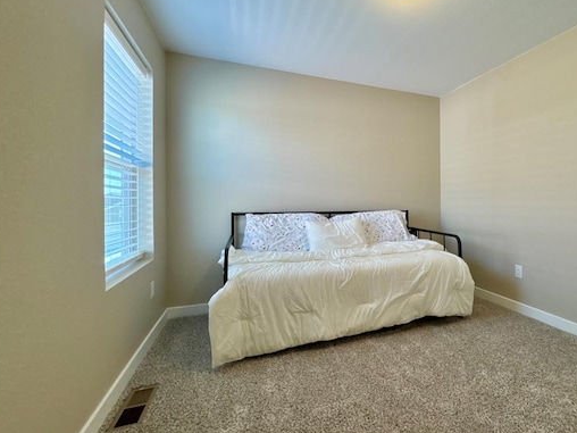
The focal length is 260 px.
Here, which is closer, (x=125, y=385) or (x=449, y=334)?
(x=125, y=385)

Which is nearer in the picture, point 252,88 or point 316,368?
point 316,368

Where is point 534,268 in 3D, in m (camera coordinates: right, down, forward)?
(2.08, 0.44, 1.98)

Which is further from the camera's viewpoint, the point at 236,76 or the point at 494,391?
the point at 236,76

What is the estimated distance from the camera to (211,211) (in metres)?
2.43

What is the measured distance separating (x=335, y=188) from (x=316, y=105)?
0.87 meters

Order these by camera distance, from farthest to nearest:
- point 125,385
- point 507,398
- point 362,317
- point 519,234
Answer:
point 519,234 → point 362,317 → point 125,385 → point 507,398

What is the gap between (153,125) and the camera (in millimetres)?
2003

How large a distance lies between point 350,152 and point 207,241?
1705mm

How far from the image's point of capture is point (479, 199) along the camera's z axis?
2.44 meters

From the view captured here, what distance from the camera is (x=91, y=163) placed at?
3.94 ft

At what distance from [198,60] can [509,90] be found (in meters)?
2.80

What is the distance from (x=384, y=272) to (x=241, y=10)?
2.03 meters

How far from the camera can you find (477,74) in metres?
2.36

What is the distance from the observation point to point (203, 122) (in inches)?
94.0

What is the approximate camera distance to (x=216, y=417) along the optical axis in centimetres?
121

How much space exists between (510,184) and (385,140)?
1259 mm

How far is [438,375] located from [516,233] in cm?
159

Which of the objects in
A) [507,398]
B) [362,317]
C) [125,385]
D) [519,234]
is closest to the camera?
[507,398]

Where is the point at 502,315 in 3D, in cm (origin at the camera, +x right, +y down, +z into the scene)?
(184, 84, 205)

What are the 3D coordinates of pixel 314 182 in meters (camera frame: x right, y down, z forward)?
(0.29, -0.36, 2.64)

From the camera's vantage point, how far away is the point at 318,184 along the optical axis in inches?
104

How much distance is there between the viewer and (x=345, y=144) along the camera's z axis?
8.86ft
